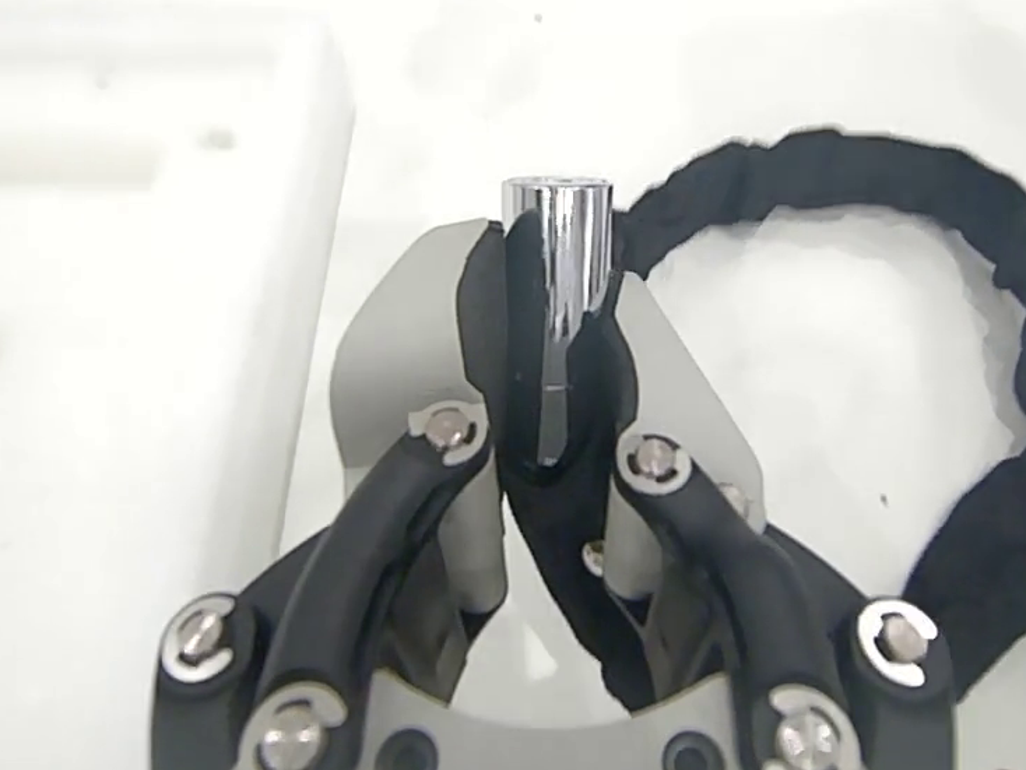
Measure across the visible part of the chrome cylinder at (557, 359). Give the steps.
Physical span ≈ 4.7 cm
Edge pixels: (557, 176), (557, 461)
Apparent span = 461 - 176 = 285 px
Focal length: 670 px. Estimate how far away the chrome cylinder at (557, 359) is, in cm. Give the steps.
Depth = focal length · physical span / apparent span = 670 · 4.7 / 285 = 11.0 cm
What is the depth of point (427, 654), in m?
0.08
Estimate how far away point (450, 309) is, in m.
0.10
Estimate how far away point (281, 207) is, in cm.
20.6
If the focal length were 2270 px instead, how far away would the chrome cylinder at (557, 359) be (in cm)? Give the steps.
Depth = focal length · physical span / apparent span = 2270 · 4.7 / 285 = 37.4 cm
